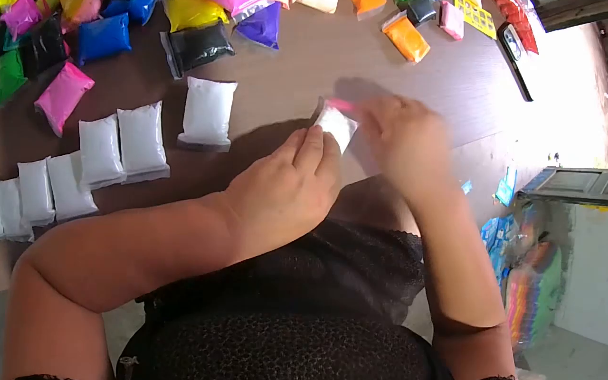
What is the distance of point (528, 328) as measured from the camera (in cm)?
136.0

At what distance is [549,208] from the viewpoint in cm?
144.2

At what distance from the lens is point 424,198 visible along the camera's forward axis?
10.05 inches

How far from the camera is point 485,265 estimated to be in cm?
26.6

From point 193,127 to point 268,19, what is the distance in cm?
13.8

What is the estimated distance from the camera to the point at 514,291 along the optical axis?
1431 mm

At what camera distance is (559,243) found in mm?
1386

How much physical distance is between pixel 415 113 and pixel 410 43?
0.165m

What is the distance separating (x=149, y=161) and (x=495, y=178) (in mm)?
1633

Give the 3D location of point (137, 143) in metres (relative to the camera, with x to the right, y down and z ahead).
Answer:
(-0.161, -0.043, 0.246)

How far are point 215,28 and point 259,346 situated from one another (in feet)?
0.964

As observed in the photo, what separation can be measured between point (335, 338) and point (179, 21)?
1.088 feet

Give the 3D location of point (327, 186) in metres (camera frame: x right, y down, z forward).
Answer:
(0.021, -0.003, 0.251)

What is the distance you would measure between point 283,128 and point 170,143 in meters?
0.122

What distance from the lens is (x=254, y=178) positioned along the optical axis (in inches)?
9.24

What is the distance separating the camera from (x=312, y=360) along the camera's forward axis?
19.9 cm

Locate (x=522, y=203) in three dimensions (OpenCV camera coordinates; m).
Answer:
(1.377, 0.102, 1.470)

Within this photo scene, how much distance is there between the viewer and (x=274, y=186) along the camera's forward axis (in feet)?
0.750
